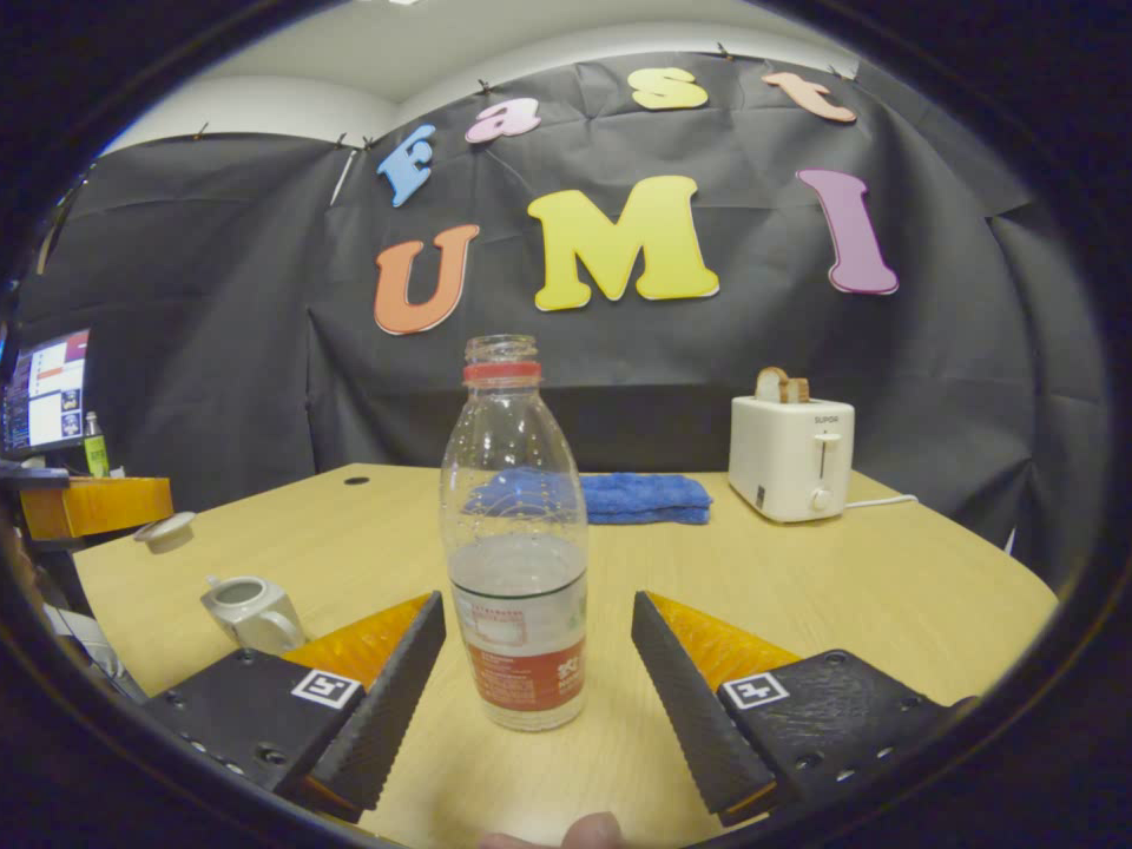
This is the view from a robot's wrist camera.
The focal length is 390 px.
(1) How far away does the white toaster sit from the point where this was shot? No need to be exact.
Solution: 39 cm
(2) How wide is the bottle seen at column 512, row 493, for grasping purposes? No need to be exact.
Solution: 6 cm
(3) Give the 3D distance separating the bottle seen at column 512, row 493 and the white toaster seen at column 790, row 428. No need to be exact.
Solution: 40 cm
